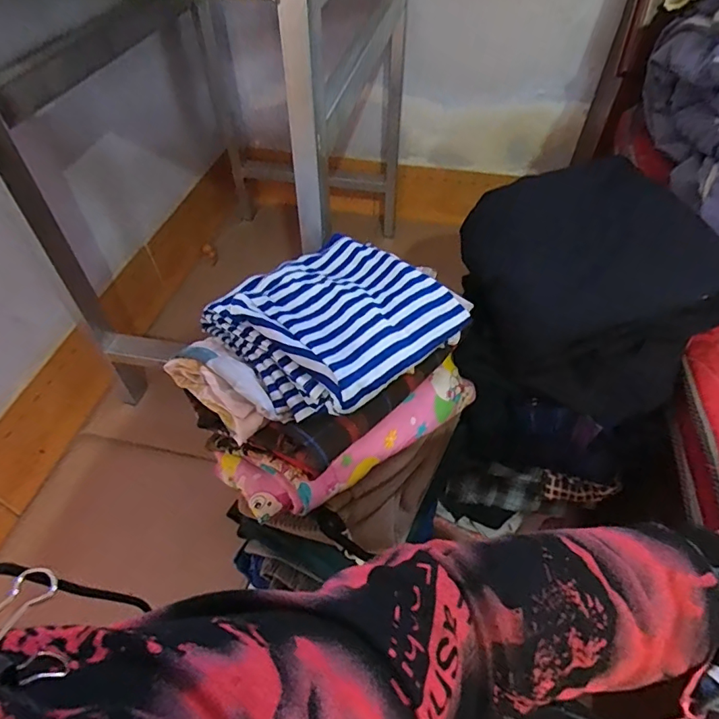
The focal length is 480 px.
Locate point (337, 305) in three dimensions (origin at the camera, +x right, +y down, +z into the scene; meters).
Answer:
(-0.024, -0.058, 0.526)

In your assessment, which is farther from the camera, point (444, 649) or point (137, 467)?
point (137, 467)

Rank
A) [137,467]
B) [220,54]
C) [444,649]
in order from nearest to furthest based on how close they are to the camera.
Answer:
[444,649]
[137,467]
[220,54]

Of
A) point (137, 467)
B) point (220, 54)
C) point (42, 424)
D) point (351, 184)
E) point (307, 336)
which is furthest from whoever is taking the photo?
point (351, 184)

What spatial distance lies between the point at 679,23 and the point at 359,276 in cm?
66.5

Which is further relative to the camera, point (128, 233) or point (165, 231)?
point (165, 231)

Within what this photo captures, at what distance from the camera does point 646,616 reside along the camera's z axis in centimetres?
26.1

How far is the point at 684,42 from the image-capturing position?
0.725 metres

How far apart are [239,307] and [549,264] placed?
0.371m

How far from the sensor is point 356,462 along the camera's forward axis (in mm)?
522

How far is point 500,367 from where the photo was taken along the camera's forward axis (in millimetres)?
607

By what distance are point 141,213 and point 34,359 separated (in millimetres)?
459

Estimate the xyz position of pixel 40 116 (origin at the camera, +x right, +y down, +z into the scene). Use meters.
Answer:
(-0.487, -0.371, 0.739)

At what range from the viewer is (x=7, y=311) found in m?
0.776

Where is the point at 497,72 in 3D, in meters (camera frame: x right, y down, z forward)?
(0.330, -0.687, 1.161)

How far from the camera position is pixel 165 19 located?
994mm

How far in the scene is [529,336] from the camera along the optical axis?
0.572m

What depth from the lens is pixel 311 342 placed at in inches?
18.94

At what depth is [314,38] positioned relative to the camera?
0.470 meters

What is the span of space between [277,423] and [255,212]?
47.48 inches

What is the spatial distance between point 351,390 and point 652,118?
804 millimetres

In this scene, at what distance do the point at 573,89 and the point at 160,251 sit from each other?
1.092 meters

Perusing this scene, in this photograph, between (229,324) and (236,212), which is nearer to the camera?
(229,324)
